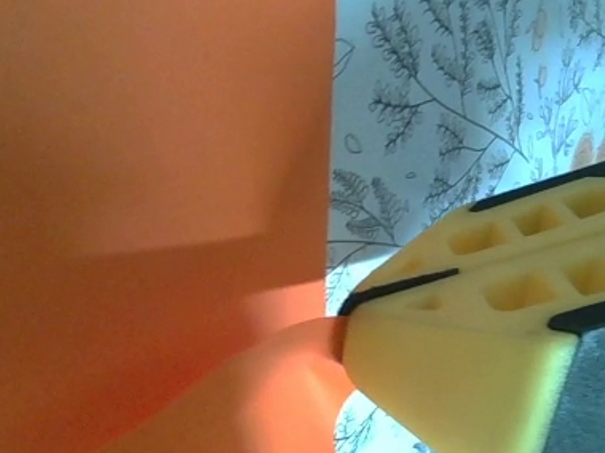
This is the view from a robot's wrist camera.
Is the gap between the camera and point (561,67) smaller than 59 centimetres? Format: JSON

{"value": true}

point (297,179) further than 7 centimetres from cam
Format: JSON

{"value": true}

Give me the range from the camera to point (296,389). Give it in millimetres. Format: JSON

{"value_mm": 117}

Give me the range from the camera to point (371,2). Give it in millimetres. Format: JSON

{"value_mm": 133}

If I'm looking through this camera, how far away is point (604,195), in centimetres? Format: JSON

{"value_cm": 11.6}

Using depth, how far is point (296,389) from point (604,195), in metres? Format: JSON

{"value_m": 0.071}

